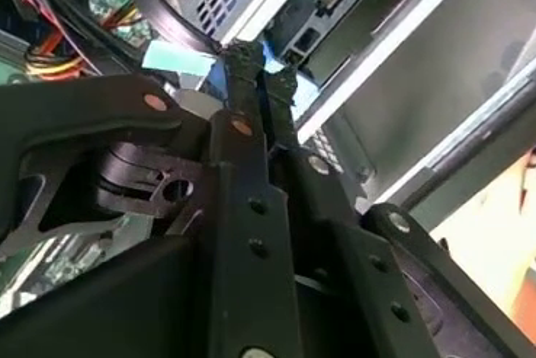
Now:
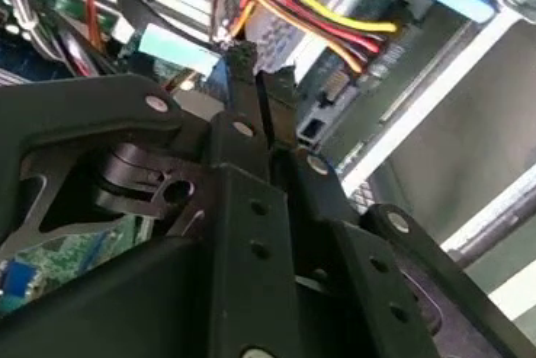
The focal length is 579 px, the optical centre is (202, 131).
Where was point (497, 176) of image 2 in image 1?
[454, 102]
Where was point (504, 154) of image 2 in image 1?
[461, 81]
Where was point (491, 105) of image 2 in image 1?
[444, 37]
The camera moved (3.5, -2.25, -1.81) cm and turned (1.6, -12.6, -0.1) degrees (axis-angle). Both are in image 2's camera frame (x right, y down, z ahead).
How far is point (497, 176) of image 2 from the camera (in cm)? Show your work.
In image 1: (454, 102)
Lens distortion: small
Without the rotation = (454, 102) rotated by (-1.6, 12.6, 0.1) degrees = (624, 116)
Parallax in x = 624 - 497 = 127 px
Pixels from centre = 624 - 202 = 422 px
Depth = (focal length * move right - pixels from centre * move ahead) / parallax = (579 * 3.5 - 422 * (-1.81)) / 127 = (2026.5 - (-763.82)) / 127 = 2790.32 / 127 = 22.0 cm
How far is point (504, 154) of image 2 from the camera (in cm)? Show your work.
In image 1: (461, 81)
Lens distortion: small
Without the rotation = (461, 81) rotated by (-1.6, 12.6, 0.1) degrees = (633, 92)
Parallax in x = 633 - 504 = 129 px
Pixels from centre = 633 - 202 = 431 px
Depth = (focal length * move right - pixels from centre * move ahead) / parallax = (579 * 3.5 - 431 * (-1.81)) / 129 = (2026.5 - (-780.11)) / 129 = 2806.61 / 129 = 21.8 cm
